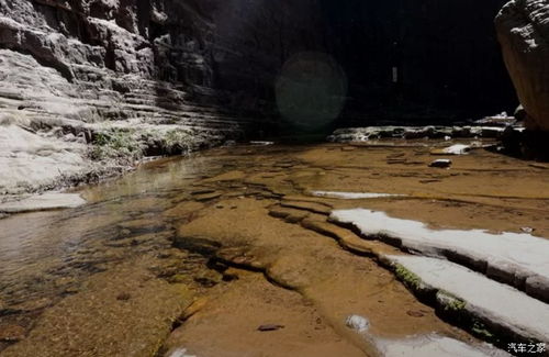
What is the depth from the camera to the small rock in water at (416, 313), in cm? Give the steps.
Edges: (406, 312), (424, 314)
Physical size across the view ≈ 10.9 cm
Apparent size = √((424 - 406)² + (314 - 312)²) = 18 px
Focal length ≈ 390 px
Distance from the camera = focal length × physical size / apparent size = 390 × 10.9 / 18 = 236.2 cm
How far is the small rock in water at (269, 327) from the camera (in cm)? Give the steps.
Edges: (257, 328), (284, 326)
Physical size across the view ≈ 16.2 cm
Apparent size = √((284 - 257)² + (328 - 326)²) = 27 px
Distance from the camera = focal length × physical size / apparent size = 390 × 16.2 / 27 = 234.0 cm
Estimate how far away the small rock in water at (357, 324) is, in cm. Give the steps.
Edges: (346, 319), (369, 327)
Physical size across the view ≈ 13.9 cm
Apparent size = √((369 - 346)² + (327 - 319)²) = 24 px
Distance from the camera = focal length × physical size / apparent size = 390 × 13.9 / 24 = 225.9 cm
